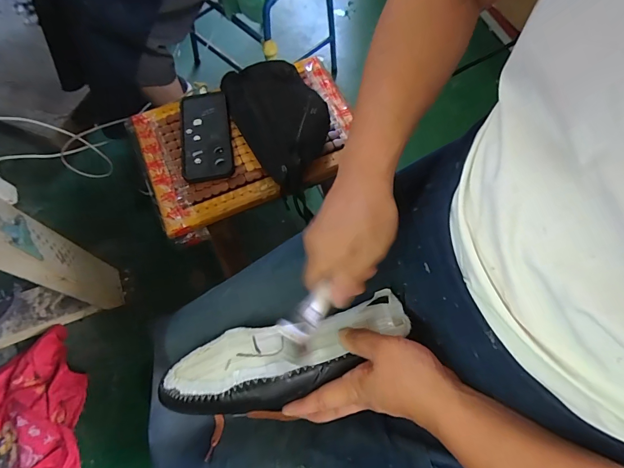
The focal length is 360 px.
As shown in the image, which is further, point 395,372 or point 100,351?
point 100,351

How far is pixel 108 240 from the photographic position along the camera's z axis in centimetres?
101.4

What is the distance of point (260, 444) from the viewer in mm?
396

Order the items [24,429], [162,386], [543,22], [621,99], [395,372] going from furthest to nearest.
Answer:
1. [24,429]
2. [162,386]
3. [395,372]
4. [543,22]
5. [621,99]

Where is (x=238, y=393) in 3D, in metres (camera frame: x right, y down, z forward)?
(-0.067, 0.145, 0.329)

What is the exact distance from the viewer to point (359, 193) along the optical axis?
30.3cm

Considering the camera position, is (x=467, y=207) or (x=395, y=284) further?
(x=395, y=284)

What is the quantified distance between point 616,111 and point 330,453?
356 mm

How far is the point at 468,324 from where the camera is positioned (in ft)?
0.897

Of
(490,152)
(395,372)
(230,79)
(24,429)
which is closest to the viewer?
(490,152)

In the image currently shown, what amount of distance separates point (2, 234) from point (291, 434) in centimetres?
53.8

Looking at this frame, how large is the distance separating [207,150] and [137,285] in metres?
0.558

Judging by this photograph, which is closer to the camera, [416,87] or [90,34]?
[416,87]

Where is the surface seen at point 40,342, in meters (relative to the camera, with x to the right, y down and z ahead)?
(-0.630, 0.253, 0.844)

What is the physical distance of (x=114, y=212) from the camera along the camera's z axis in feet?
3.381

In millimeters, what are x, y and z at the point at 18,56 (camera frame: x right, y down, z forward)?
(-960, -580, 1189)

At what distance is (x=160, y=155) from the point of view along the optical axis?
1.939 ft

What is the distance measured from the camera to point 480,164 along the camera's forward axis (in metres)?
0.265

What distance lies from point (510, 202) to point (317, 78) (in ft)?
1.679

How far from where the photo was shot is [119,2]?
26.51 inches

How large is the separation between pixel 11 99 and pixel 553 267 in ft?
4.550

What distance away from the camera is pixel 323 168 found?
22.75 inches

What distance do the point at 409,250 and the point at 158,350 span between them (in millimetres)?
319
